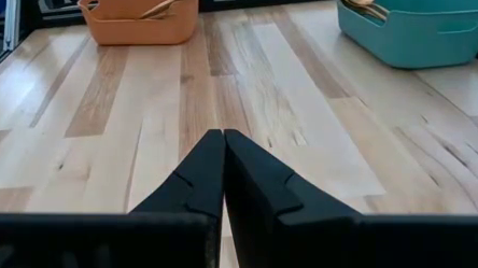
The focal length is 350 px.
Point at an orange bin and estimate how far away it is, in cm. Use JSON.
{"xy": [113, 6], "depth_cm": 70.3}
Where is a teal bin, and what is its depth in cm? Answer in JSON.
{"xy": [434, 32], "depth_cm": 41.4}
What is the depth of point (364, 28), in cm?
49.7
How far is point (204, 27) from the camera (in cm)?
67.2
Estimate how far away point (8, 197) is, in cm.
32.4
